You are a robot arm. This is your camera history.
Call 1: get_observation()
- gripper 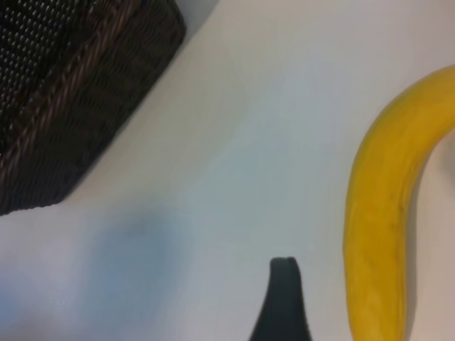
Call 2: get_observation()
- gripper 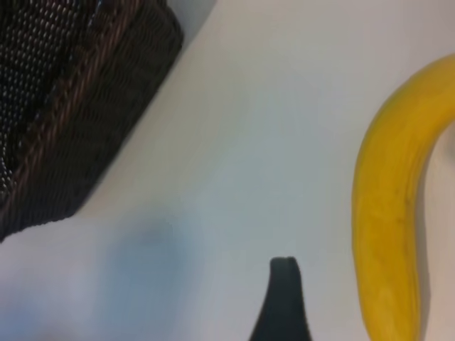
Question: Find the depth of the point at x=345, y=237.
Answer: About 0.253 m from the camera.

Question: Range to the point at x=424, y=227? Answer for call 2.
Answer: Maybe 0.233 m.

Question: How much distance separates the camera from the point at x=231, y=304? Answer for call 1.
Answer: 0.226 m from the camera.

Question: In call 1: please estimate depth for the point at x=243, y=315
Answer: Close to 0.220 m.

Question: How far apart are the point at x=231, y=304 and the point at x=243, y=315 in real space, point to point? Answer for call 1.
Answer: Straight line: 0.010 m.

